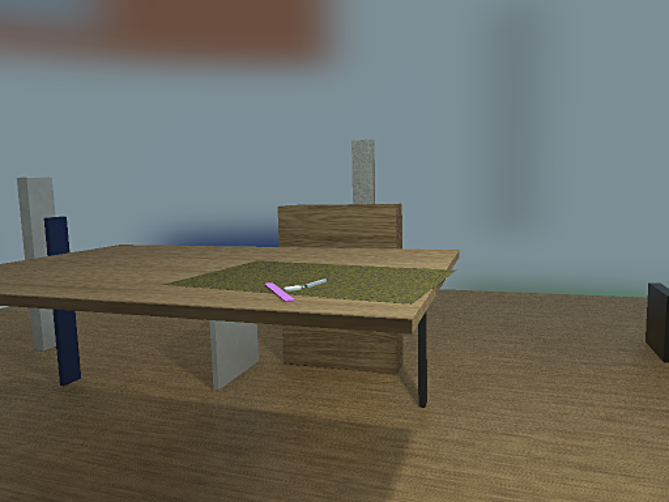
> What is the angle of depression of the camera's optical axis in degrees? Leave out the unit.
7
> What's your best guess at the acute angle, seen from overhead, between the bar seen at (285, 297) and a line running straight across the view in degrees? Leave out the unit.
70
